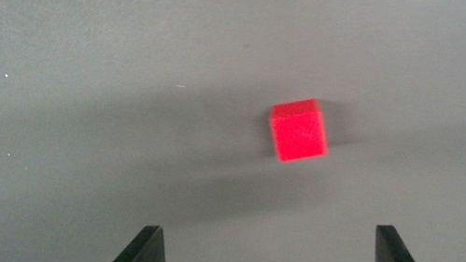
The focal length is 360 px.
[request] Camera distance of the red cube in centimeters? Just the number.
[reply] 25.7
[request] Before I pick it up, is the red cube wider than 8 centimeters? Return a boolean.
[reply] False
